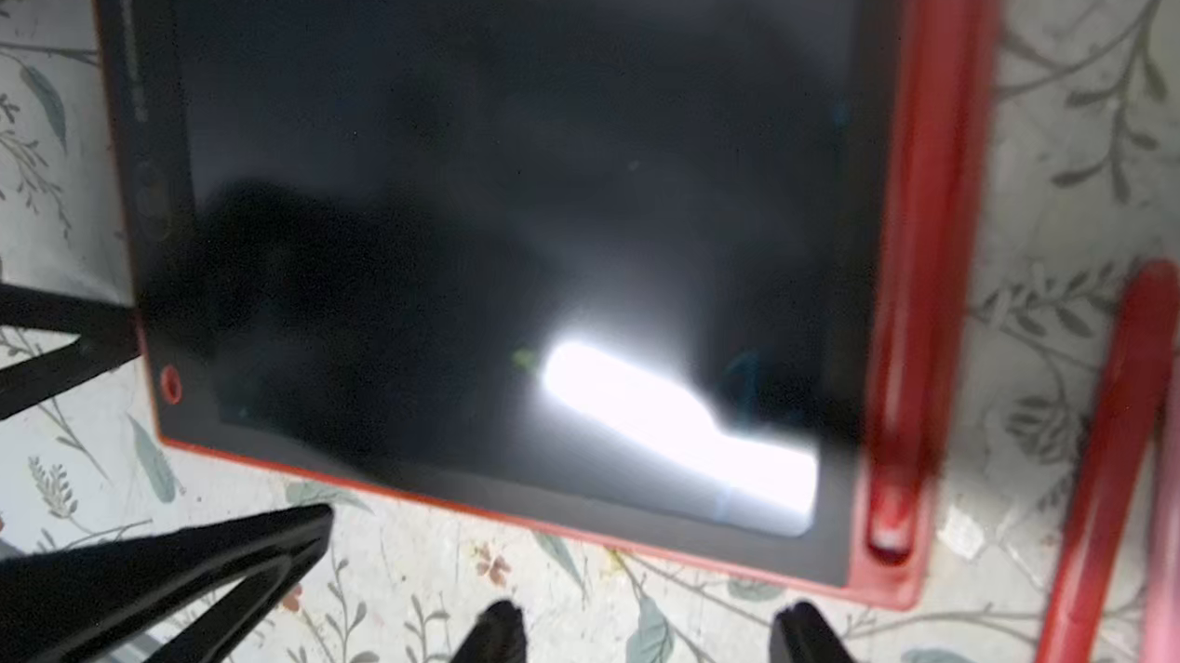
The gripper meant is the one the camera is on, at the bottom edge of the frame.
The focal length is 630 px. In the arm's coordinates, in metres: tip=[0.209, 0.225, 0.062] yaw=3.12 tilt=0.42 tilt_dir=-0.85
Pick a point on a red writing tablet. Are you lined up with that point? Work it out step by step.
Red writing tablet: at (551, 136)
Where the gripper would land: (722, 492)
Offset right in the image ≈ -0.038 m
Offset up in the image ≈ 0.072 m
Image right, in the arm's axes = (cos(yaw), sin(yaw)) = (cos(3.12), sin(3.12)) = (-1.000, 0.022)
Image up, in the arm's axes = (-sin(yaw), cos(yaw)) = (-0.022, -1.000)
Move = offset right × image right + offset up × image up = -0.038 × (-1.000, 0.022) + 0.072 × (-0.022, -1.000) = (0.036, -0.073) m
New position = tip + move = (0.209, 0.225) + (0.036, -0.073) = (0.245, 0.152) m
Distance to move = √(0.036² + (-0.073)²) = 0.081 m
Lined up (within 0.02 m)? 0.081 ≥ 0.02, so no
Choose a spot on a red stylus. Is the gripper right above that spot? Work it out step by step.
Red stylus: at (1134, 376)
Where the gripper would land: (722, 492)
Offset right in the image ≈ 0.076 m
Offset up in the image ≈ 0.031 m
Image right, in the arm's axes = (cos(yaw), sin(yaw)) = (cos(3.12), sin(3.12)) = (-1.000, 0.022)
Image up, in the arm's axes = (-sin(yaw), cos(yaw)) = (-0.022, -1.000)
Move = offset right × image right + offset up × image up = 0.076 × (-1.000, 0.022) + 0.031 × (-0.022, -1.000) = (-0.077, -0.029) m
New position = tip + move = (0.209, 0.225) + (-0.077, -0.029) = (0.132, 0.196) m
Distance to move = √((-0.077)² + (-0.029)²) = 0.082 m
Lined up (within 0.02 m)? 0.082 ≥ 0.02, so no
